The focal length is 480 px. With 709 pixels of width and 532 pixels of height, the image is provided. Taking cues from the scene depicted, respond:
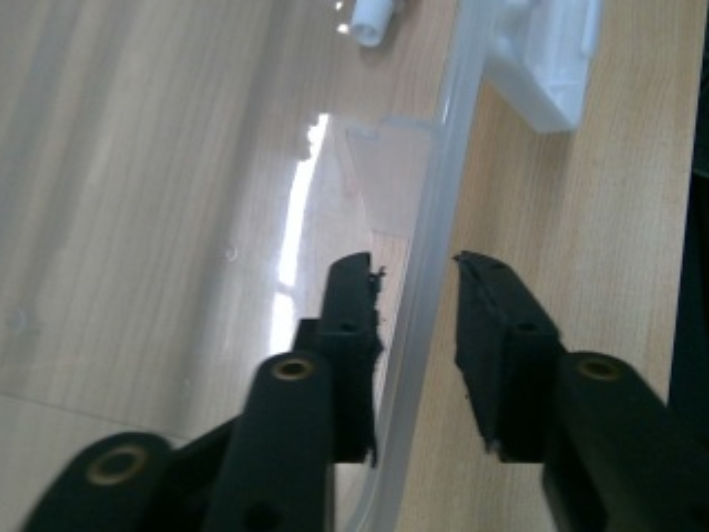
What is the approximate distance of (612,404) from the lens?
62 mm

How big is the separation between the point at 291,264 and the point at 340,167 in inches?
1.72

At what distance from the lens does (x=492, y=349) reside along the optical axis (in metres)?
0.080

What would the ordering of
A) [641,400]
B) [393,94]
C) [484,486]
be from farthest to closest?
[393,94], [484,486], [641,400]

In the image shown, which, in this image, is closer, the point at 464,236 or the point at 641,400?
the point at 641,400

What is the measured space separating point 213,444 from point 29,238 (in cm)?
17.7

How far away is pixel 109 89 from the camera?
0.678 ft

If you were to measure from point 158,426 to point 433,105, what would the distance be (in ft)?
0.544

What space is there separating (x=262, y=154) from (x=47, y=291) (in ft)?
0.336

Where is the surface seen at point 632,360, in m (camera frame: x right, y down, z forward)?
(0.103, 0.035, 0.174)

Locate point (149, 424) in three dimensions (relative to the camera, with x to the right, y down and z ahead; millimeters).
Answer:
(-78, 60, 184)

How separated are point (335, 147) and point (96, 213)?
10.2cm

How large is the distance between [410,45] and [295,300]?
11.5 cm

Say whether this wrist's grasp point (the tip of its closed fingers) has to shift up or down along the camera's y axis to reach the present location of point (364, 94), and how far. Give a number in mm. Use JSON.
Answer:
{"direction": "up", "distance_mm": 78}

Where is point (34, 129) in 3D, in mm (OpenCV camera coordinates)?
(-136, -58, 207)

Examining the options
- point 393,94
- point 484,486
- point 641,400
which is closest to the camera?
point 641,400

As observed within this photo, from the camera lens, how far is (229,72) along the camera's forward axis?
204 millimetres

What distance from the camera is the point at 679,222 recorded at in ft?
0.591

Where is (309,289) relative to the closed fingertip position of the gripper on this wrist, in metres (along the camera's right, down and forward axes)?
(-0.030, 0.001, 0.075)

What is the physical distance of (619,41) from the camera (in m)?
0.192

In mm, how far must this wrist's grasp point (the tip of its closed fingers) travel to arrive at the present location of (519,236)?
89

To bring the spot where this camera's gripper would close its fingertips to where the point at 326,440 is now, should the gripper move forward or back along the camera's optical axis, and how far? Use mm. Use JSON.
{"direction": "back", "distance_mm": 55}

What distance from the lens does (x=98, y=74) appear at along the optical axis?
0.683 feet

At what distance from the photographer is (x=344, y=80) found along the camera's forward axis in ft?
0.654

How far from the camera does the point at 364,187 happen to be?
192 mm

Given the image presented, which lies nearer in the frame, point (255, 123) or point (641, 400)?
point (641, 400)
